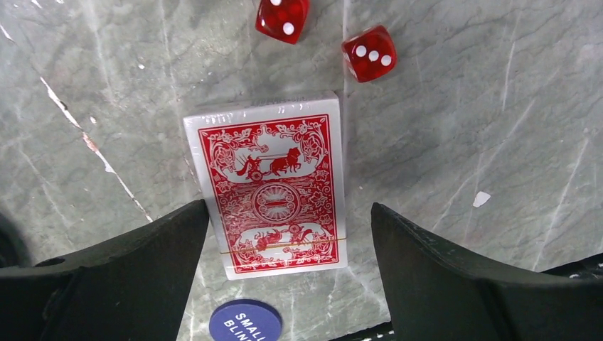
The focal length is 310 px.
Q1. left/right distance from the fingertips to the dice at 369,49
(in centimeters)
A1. Best guess: 3.2 cm right.

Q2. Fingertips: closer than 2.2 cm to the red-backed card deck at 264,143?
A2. No

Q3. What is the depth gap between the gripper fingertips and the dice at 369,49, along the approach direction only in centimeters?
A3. Still 3.2 cm.

